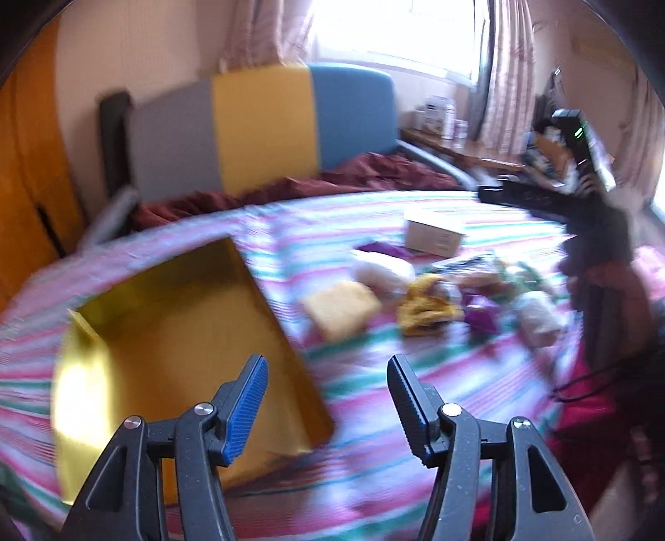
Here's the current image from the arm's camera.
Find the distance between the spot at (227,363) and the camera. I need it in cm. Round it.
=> Approximately 25 cm
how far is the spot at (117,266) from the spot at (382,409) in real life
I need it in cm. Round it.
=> Approximately 50 cm
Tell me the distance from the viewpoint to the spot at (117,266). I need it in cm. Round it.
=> Approximately 36 cm
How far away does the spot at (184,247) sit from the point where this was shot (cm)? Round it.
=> Approximately 39 cm
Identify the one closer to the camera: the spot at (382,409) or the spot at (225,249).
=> The spot at (382,409)
